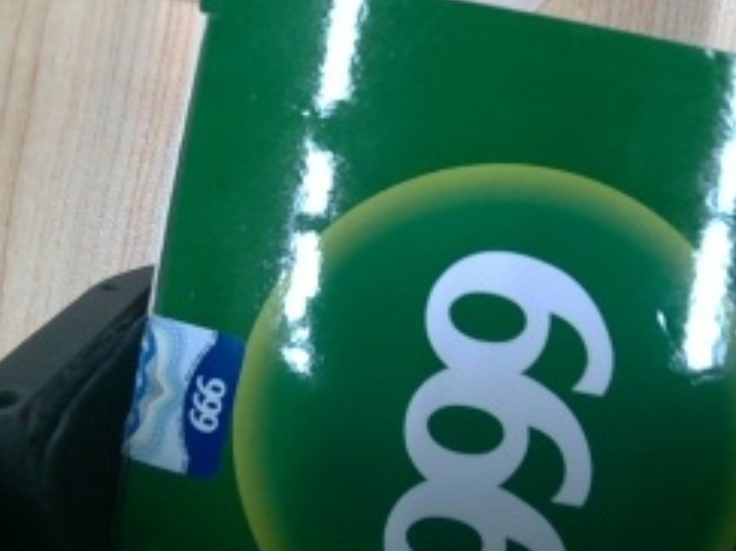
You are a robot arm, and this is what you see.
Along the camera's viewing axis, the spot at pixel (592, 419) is 0.069 metres out.
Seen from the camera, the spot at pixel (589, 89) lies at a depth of 0.067 metres.
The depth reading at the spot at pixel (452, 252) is 0.069 metres.
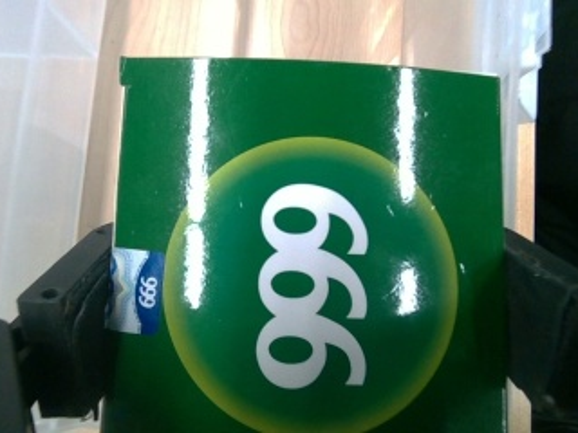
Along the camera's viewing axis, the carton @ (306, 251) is 0.074 metres out.
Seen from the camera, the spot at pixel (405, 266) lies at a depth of 0.075 metres.
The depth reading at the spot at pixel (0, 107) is 0.221 metres.
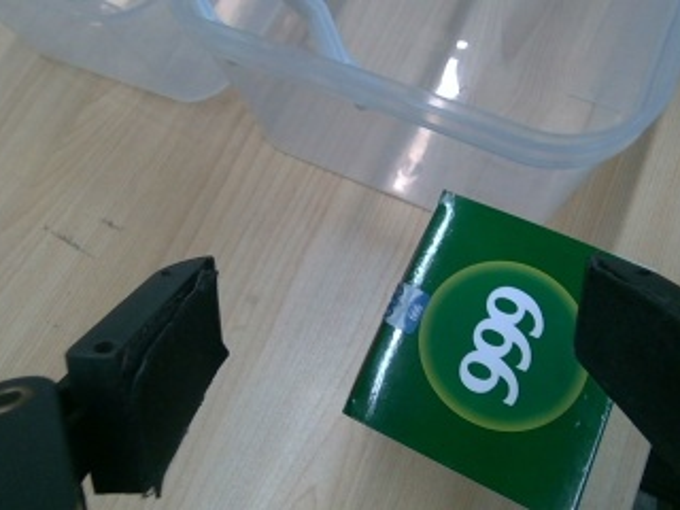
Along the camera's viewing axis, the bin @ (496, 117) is 0.146 metres out.
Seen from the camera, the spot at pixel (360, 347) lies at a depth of 0.227 metres.
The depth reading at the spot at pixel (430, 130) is 0.156 metres.
